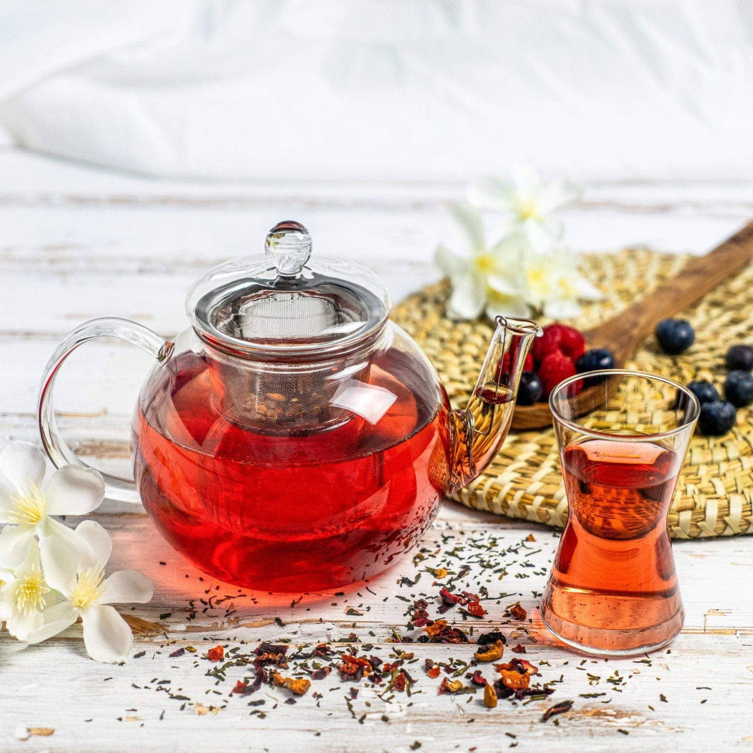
Side to side, the width of the glass teapot located at <298, 421> is about 0.172 m.
The width across the raspberry located at <558, 343> works out to 0.021 m.
A grasp on the teapot glass handle located at <49, 380> requires a jaw opening of about 0.048 m.
From the viewpoint of this photo, the teapot lid located at <287, 300> is 0.569 m away.
Lengthwise, the teapot lid located at <287, 300> comes in at around 0.074 m.
